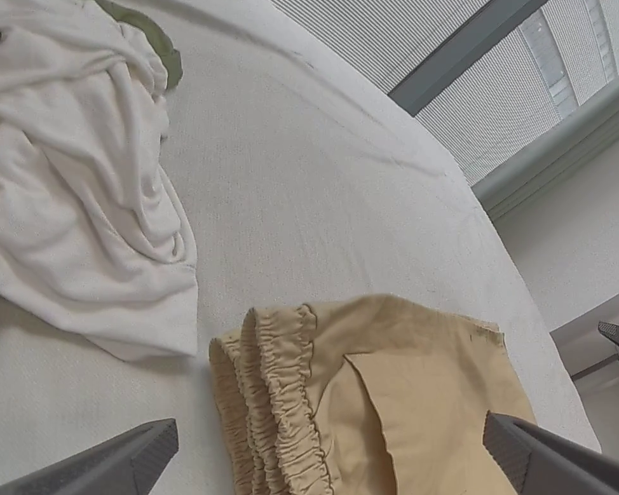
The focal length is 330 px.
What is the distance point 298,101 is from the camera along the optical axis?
18.48 inches

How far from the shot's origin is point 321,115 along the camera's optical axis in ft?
1.659

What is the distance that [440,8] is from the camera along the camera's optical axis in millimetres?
1090

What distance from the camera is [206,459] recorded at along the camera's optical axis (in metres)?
0.141

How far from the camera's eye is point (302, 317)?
158 millimetres

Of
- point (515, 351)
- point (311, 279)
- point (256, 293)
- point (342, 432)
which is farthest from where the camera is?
point (515, 351)

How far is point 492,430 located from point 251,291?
0.564 ft

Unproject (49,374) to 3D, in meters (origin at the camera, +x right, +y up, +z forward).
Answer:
(-0.114, -0.054, 0.116)

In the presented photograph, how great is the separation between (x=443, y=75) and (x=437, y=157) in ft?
1.341

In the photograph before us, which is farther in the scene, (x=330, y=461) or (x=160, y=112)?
(x=160, y=112)

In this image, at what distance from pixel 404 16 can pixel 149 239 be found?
137.3 cm

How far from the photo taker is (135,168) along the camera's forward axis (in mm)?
160

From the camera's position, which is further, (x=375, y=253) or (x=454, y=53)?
(x=454, y=53)

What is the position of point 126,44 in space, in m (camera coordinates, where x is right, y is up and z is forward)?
(-0.125, 0.138, 0.187)

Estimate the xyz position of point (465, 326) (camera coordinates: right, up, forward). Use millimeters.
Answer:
(194, -99, 380)

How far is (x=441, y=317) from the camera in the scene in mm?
332

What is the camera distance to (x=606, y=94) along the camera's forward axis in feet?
4.009

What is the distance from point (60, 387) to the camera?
0.383 feet

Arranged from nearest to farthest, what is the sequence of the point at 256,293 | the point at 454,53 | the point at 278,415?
the point at 278,415
the point at 256,293
the point at 454,53

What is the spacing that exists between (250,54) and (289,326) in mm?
455

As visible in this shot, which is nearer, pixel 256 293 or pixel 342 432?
pixel 342 432

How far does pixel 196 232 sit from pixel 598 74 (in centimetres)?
206.9

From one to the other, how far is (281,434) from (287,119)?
0.376 meters
